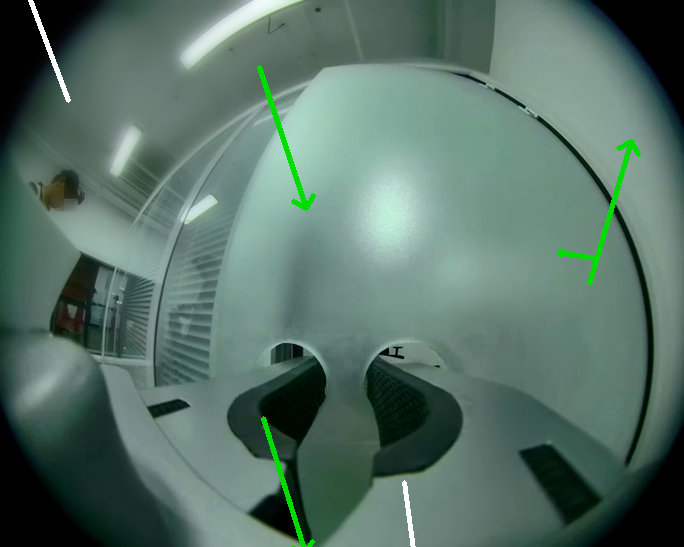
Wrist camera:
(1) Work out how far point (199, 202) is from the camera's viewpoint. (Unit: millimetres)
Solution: Roughly 385 mm
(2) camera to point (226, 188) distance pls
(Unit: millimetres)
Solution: Roughly 342 mm
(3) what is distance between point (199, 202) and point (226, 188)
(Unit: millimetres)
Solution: Roughly 151 mm
